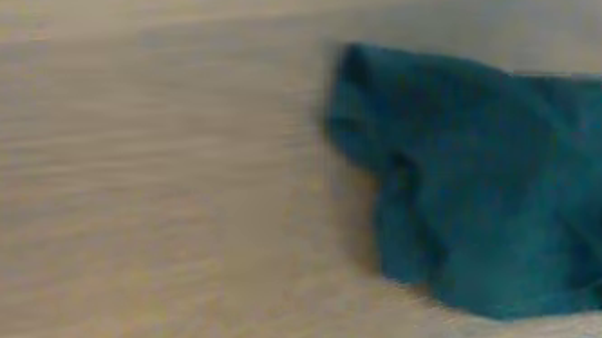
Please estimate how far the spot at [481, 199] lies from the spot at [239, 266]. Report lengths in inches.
6.0 inches

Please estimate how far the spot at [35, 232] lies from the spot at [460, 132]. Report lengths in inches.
10.2 inches

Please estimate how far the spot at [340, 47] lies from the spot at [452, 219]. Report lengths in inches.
5.3 inches

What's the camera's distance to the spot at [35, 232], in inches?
12.1 inches

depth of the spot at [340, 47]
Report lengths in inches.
15.6 inches

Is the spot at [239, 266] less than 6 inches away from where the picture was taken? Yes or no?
No

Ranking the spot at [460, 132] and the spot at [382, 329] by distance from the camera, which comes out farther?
The spot at [460, 132]

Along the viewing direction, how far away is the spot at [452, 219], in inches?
13.9 inches

